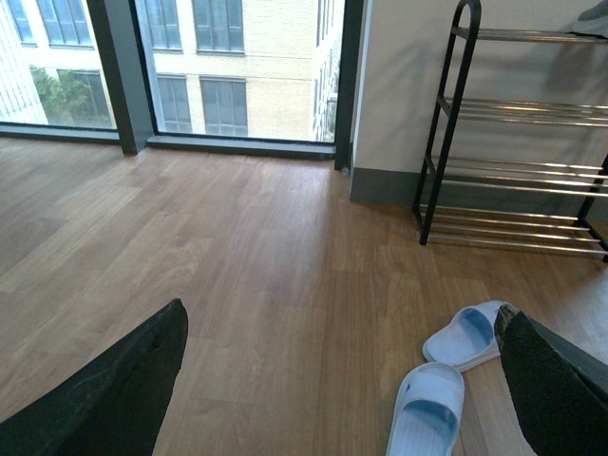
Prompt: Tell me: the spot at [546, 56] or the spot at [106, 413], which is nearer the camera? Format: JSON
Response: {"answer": "spot at [106, 413]"}

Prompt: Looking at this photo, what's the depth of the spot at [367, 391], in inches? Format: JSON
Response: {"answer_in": 25.9}

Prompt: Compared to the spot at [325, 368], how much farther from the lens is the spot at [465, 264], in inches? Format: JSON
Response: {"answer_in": 10.1}

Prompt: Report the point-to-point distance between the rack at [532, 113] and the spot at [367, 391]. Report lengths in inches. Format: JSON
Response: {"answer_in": 32.3}

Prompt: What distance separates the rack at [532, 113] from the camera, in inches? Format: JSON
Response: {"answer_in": 38.2}

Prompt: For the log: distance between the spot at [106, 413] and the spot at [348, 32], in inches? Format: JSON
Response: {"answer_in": 54.0}

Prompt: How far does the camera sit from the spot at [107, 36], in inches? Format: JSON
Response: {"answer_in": 55.9}

